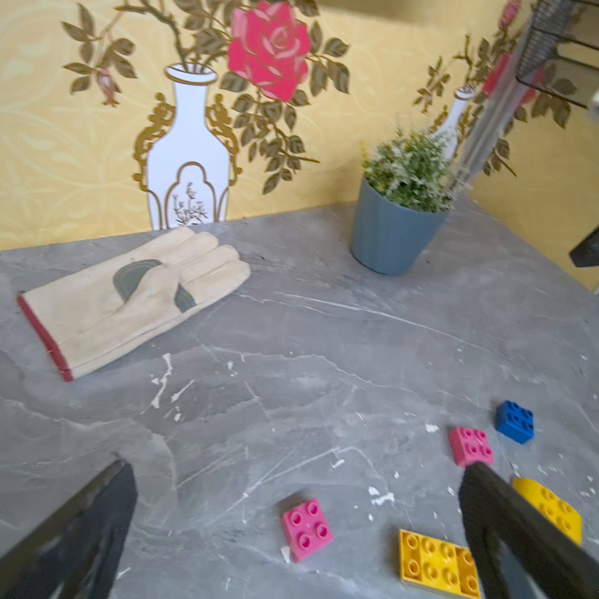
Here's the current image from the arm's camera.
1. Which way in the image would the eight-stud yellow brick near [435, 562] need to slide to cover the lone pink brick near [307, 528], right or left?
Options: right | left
left
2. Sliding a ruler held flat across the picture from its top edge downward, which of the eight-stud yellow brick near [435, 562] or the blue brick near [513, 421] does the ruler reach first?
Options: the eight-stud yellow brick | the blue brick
the blue brick
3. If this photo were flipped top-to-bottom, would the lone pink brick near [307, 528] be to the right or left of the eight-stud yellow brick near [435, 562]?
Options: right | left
left
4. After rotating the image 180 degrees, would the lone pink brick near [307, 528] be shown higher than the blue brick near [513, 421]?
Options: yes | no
yes
